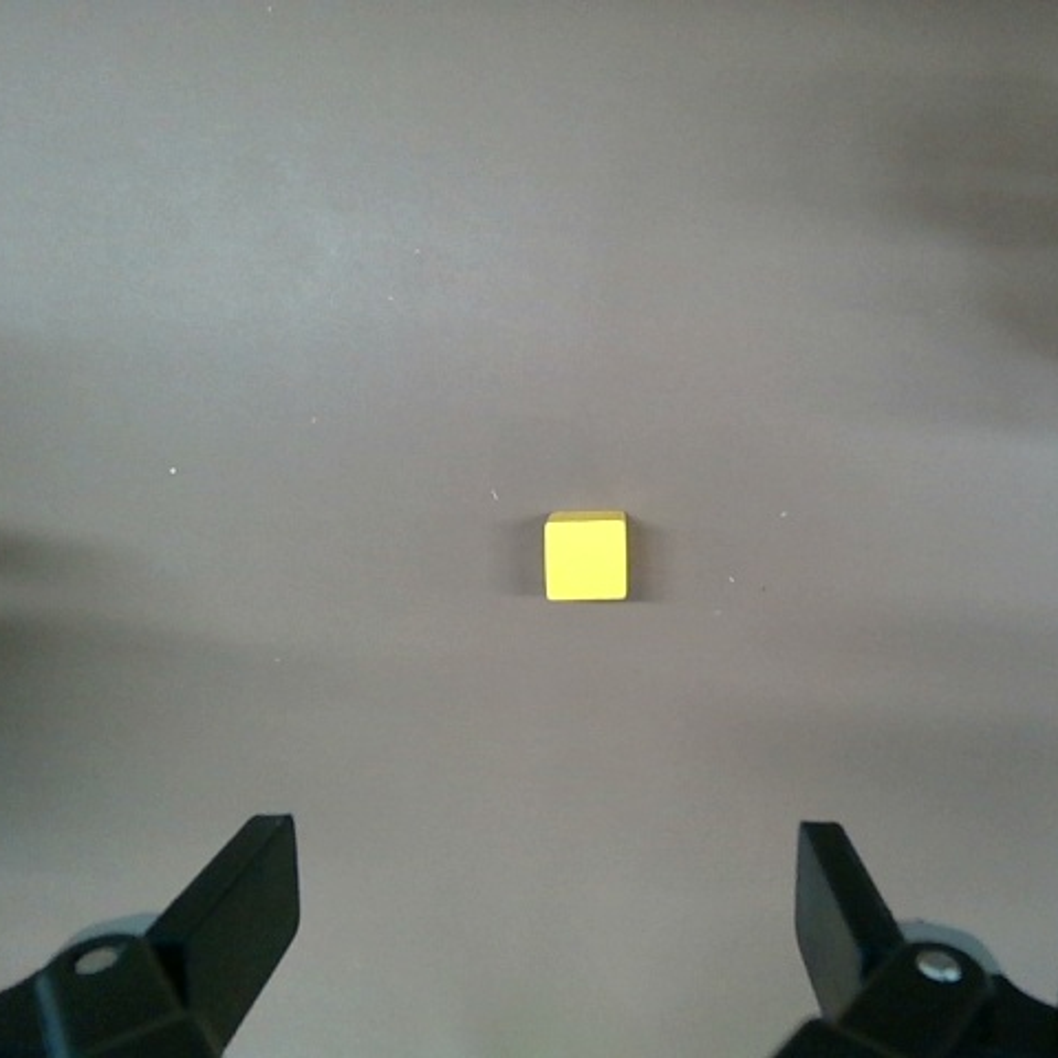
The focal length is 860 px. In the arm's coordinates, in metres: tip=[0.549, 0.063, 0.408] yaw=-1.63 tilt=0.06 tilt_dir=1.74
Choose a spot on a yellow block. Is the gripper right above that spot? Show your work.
Yellow block: at (585, 541)
Where the gripper would land: (621, 553)
Error right in the image ~ -0.021 m
Error up in the image ~ 0.008 m
Image right, in the arm's axes = (cos(yaw), sin(yaw)) = (cos(-1.63), sin(-1.63)) = (-0.059, -0.998)
Image up, in the arm's axes = (-sin(yaw), cos(yaw)) = (0.998, -0.059)
Move = error right * image right + error up * image up = -0.021 * (-0.059, -0.998) + 0.008 * (0.998, -0.059) = (0.009, 0.020) m
Target = tip + move = (0.549, 0.063) + (0.009, 0.020) = (0.558, 0.083) m
Length of the move = sqrt(0.009**2 + 0.020**2) = 0.022 m
Lined up (within 0.02 m)? 0.022 >= 0.02, so no
